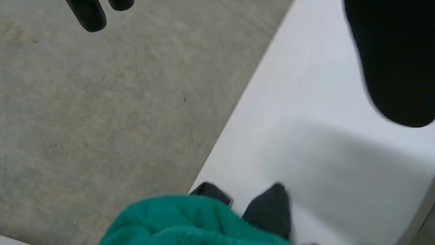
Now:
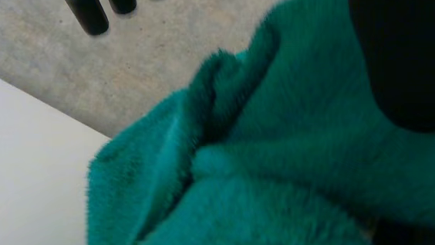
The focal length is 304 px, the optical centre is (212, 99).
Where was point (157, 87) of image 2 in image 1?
[85, 198]
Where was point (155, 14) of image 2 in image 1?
[79, 140]
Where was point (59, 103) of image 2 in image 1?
out of view
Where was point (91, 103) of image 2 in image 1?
[25, 219]
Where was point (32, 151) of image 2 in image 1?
out of view
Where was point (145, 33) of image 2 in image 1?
[71, 156]
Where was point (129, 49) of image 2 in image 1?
[57, 171]
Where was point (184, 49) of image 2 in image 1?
[106, 164]
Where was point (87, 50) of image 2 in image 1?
[19, 176]
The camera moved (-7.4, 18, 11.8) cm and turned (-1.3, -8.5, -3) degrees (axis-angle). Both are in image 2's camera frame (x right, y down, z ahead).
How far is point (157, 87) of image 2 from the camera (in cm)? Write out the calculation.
In image 1: (85, 198)
Lens distortion: small
Corrected for the turn = (85, 198) rotated by (1.3, 8.5, 3) degrees = (131, 181)
Shift in y = 181 - 87 = 94 px
Pixels from centre = 181 - 99 = 82 px
Depth = (focal length · move down - pixels from centre · move ahead) / shift = (304 · 18 - 82 · 11.8) / 94 = (5472 - 967.6) / 94 = 4504.4 / 94 = 47.9 cm
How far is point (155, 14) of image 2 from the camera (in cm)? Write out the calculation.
In image 1: (79, 140)
Lens distortion: small
Corrected for the turn = (79, 140) rotated by (1.3, 8.5, 3) degrees = (128, 126)
Shift in y = 126 - 14 = 112 px
Pixels from centre = 126 - 99 = 27 px
Depth = (focal length · move down - pixels from centre · move ahead) / shift = (304 · 18 - 27 · 11.8) / 112 = (5472 - 318.6) / 112 = 5153.4 / 112 = 46.0 cm
